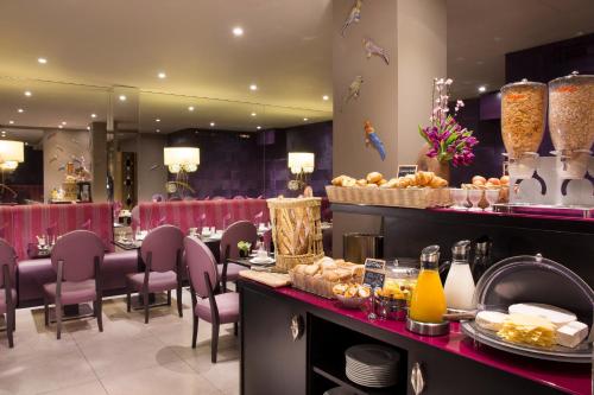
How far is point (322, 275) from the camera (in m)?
1.839
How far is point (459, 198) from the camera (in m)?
1.709
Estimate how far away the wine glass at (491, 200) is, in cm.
160.1
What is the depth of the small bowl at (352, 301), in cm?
161.3
